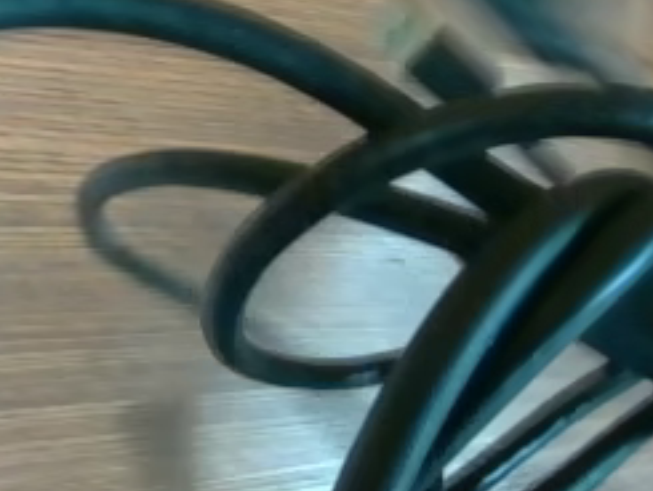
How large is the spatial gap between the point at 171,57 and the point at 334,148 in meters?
0.075

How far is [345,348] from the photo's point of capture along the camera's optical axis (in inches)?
14.40

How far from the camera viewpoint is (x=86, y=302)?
306mm

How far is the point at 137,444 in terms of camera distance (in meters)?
0.325

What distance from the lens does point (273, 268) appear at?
0.342 meters

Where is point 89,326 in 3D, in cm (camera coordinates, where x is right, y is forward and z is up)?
(-8.5, 30.8, -2.9)

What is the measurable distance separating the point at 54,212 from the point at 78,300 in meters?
0.032

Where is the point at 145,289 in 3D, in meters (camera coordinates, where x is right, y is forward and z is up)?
(-0.066, 0.317, -0.016)

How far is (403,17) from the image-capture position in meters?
0.354

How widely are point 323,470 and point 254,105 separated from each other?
0.517 ft

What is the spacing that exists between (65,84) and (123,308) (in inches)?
3.20

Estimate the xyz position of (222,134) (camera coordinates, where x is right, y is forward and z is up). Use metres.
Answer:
(-0.038, 0.322, 0.041)

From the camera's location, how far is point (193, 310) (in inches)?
12.92

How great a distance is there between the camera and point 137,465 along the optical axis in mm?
327

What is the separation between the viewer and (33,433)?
0.999 ft

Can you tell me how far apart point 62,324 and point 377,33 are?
166 mm

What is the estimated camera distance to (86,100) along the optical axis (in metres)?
0.295
